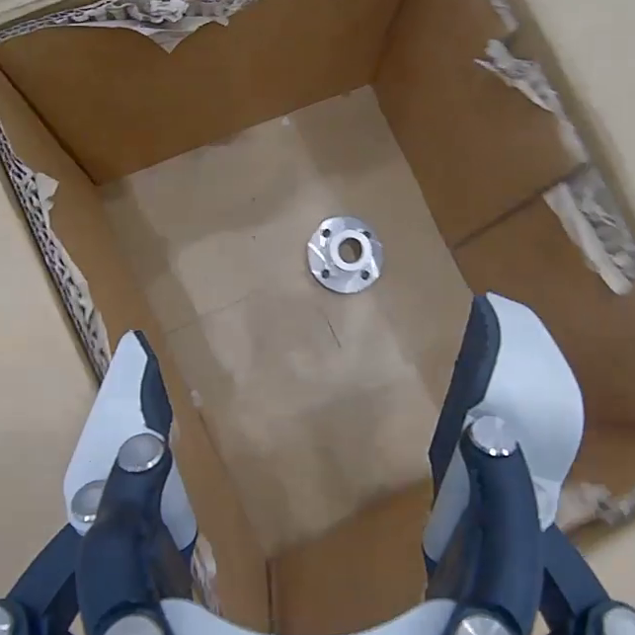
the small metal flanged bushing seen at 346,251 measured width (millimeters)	55
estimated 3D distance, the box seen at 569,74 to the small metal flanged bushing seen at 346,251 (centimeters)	18
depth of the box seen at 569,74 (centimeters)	21
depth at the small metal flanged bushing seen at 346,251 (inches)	14
